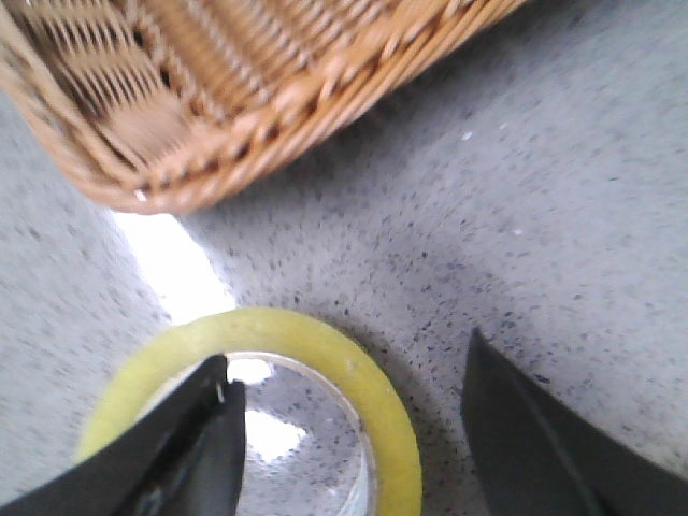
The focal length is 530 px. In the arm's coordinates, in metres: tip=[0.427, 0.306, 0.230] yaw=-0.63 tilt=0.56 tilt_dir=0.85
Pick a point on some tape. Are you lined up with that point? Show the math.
Tape: at (292, 335)
Where the gripper would land: (343, 378)
Error right in the picture ≈ -0.016 m
Error up in the picture ≈ 0.015 m
Picture right, in the arm's axes = (cos(yaw), sin(yaw)) = (cos(-0.63), sin(-0.63)) = (0.808, -0.589)
Picture up, in the arm's axes = (-sin(yaw), cos(yaw)) = (0.589, 0.808)
Move = error right × picture right + error up × picture up = -0.016 × (0.808, -0.589) + 0.015 × (0.589, 0.808) = (-0.004, 0.022) m
Goal = tip + move = (0.427, 0.306) + (-0.004, 0.022) = (0.423, 0.328) m
Distance to move = √((-0.004)² + 0.022²) = 0.022 m
Lined up (within 0.02 m)? 0.022 ≥ 0.02, so no
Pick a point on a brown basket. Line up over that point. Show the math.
Brown basket: at (163, 102)
Where the gripper would land: (343, 378)
Error right in the picture ≈ -0.064 m
Error up in the picture ≈ 0.102 m
Picture right, in the arm's axes = (cos(yaw), sin(yaw)) = (cos(-0.63), sin(-0.63)) = (0.808, -0.589)
Picture up, in the arm's axes = (-sin(yaw), cos(yaw)) = (0.589, 0.808)
Move = error right × picture right + error up × picture up = -0.064 × (0.808, -0.589) + 0.102 × (0.589, 0.808) = (0.008, 0.120) m
Goal = tip + move = (0.427, 0.306) + (0.008, 0.120) = (0.435, 0.426) m
Distance to move = √(0.008² + 0.120²) = 0.120 m
Lined up before moving (within 0.02 m)? 0.120 ≥ 0.02, so no
